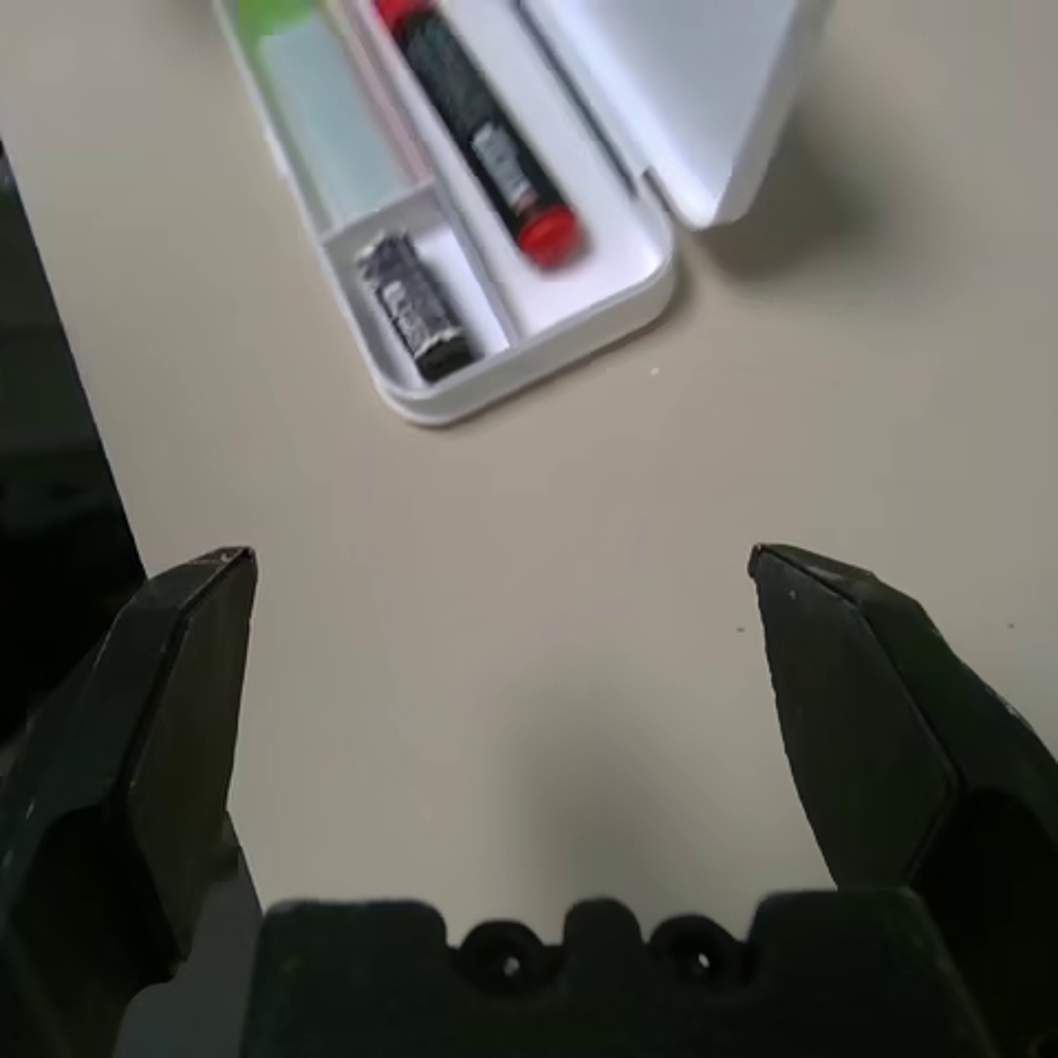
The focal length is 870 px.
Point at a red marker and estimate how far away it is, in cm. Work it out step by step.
Position in the image: (516, 181)
Endpoints: (455, 141), (504, 110)
Apparent size = sqrt((504 - 455)^2 + (141 - 110)^2) = 58 px
Physical size: about 1.6 cm
Depth = focal length * physical size / apparent size = 870 * 1.6 / 58 = 24.0 cm
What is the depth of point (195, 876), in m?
0.09
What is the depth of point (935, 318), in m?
0.21
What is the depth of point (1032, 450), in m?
0.20
